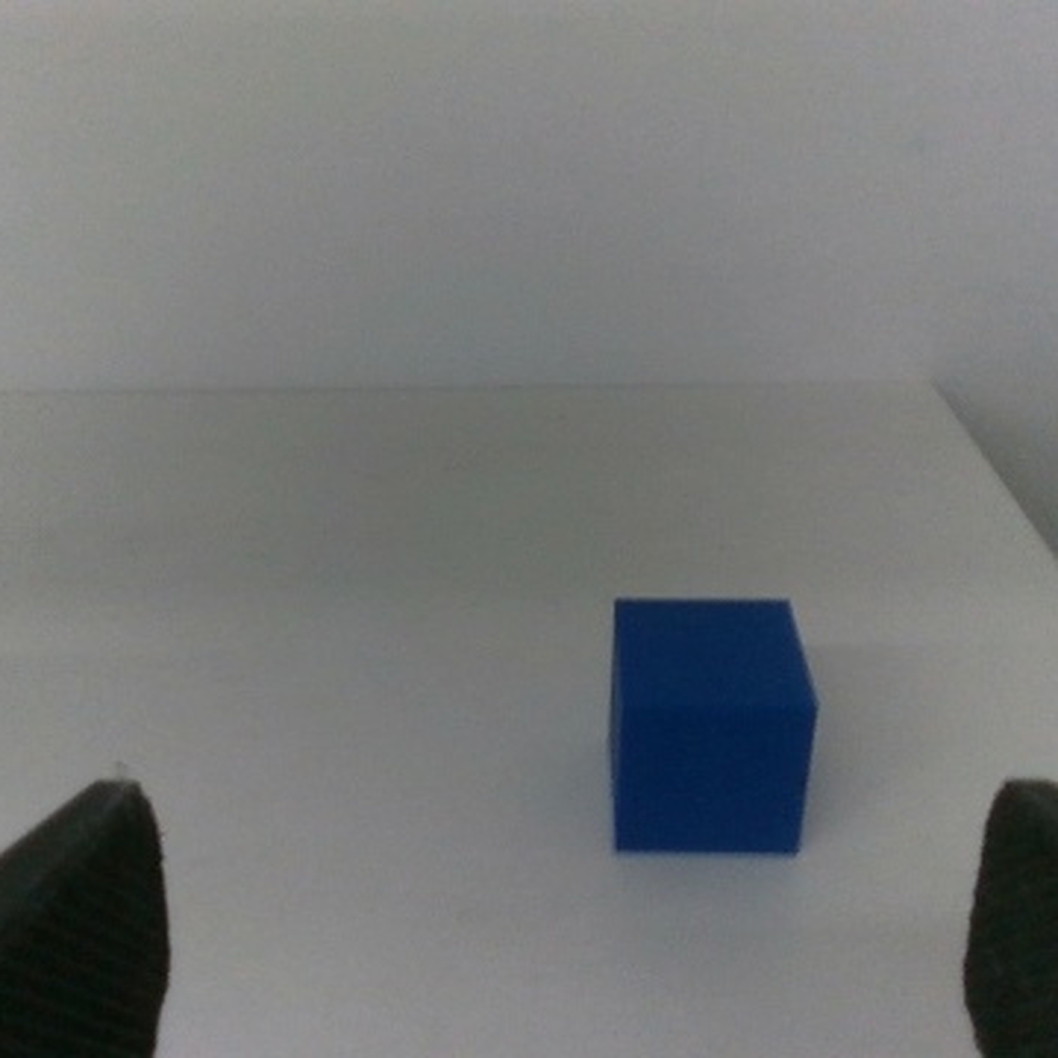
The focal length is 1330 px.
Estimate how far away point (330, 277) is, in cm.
62.4
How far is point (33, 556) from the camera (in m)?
0.511
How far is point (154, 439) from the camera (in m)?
0.600
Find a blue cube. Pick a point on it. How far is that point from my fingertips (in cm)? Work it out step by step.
Where the fingertips would meet: at (574, 880), depth ~ 11.9 cm
Blue cube: at (712, 686), depth ~ 34.1 cm
Ahead = object depth - fingertip depth = 34.1 - 11.9 = 22.2 cm
Right of the fingertips ~ 4.8 cm
Down from the fingertips ~ 0.9 cm
Straight-line distance = sqrt(ahead**2 + right**2 + down**2) = sqrt(22.2**2 + 4.8**2 + 0.9**2) = 22.7 cm
